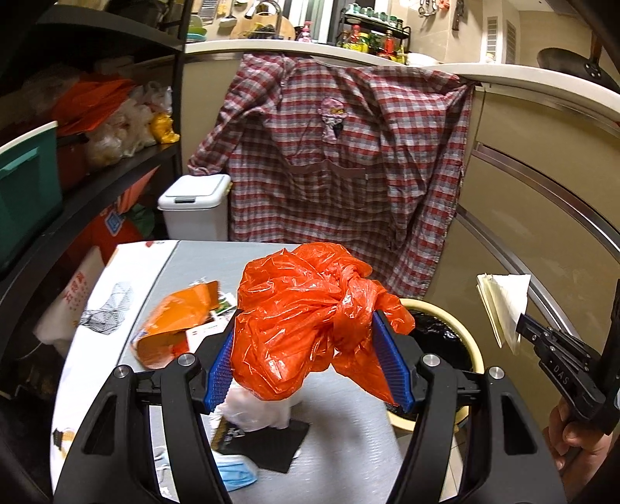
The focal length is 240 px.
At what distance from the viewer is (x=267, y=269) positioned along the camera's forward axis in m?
0.127

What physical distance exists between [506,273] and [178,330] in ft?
1.868

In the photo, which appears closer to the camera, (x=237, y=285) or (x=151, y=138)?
(x=237, y=285)

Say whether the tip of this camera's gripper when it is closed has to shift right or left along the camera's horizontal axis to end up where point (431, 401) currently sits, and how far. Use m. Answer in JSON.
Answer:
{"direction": "right", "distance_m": 0.035}

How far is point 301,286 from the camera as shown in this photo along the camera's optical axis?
11.6 centimetres

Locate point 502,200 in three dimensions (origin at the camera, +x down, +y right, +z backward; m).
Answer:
(-0.110, 0.406, -0.374)

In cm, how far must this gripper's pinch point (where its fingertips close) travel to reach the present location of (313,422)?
19.3

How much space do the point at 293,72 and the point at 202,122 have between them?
349 mm

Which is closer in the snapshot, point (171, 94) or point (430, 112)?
point (430, 112)

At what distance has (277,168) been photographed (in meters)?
0.811

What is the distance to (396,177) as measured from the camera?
22.87 inches

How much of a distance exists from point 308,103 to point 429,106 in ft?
1.279

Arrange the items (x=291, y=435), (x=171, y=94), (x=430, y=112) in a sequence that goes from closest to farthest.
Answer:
(x=291, y=435)
(x=430, y=112)
(x=171, y=94)

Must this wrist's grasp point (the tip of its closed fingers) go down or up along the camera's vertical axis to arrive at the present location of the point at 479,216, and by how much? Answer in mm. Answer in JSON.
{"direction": "up", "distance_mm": 119}

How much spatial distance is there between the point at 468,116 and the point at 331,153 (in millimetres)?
443

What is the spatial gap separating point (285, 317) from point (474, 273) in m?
0.536

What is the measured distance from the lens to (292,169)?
0.765m

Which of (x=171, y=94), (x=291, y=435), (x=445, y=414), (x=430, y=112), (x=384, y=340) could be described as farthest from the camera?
(x=171, y=94)

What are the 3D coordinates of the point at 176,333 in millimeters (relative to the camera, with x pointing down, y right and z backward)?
(92, -153, -229)

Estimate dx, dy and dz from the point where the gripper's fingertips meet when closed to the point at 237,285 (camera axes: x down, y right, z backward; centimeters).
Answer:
(2.2, -12.6, -26.9)

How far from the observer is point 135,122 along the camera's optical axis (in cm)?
51.2

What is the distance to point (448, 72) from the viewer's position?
433mm

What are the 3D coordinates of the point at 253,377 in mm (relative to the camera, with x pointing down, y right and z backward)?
(51, -23, -86)

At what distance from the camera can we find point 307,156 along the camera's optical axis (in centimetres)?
76.4

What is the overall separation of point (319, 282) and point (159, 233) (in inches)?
35.66

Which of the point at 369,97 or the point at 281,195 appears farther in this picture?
the point at 281,195

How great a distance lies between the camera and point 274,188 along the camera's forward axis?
857 mm
